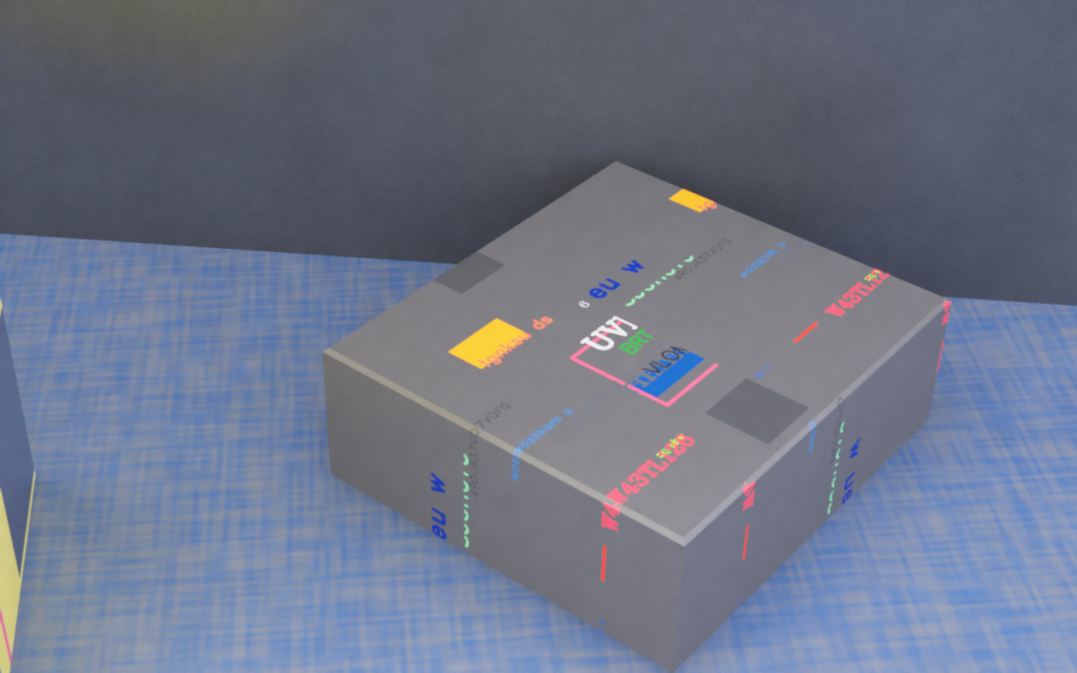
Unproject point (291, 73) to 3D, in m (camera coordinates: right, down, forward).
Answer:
(-0.050, -0.054, 0.359)

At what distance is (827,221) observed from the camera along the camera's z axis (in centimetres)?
36.8

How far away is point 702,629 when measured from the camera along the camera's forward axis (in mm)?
290

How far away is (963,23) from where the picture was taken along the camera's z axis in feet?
1.114

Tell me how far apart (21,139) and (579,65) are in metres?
0.121

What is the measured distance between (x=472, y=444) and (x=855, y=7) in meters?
0.118

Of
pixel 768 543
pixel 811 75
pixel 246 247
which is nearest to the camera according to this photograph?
pixel 768 543

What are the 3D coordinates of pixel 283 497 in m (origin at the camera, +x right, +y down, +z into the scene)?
(-0.046, 0.029, 0.321)

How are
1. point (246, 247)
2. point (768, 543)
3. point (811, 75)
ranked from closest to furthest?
point (768, 543)
point (811, 75)
point (246, 247)

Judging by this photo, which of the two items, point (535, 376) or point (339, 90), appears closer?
point (535, 376)

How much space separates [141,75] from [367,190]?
52mm

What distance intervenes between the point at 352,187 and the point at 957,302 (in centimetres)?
13.1

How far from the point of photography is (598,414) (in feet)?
0.968

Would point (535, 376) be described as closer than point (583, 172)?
Yes

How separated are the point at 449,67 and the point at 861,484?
116 mm

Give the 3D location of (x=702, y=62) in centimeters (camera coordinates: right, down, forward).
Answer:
(3.2, -5.4, 34.9)

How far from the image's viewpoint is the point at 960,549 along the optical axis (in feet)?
1.028

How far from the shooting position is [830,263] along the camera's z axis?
13.11 inches

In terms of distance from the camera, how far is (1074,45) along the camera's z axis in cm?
34.0

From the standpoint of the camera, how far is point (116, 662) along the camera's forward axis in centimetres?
28.8

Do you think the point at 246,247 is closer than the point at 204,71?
No

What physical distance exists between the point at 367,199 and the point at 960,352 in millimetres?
128

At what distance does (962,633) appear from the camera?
0.297 metres
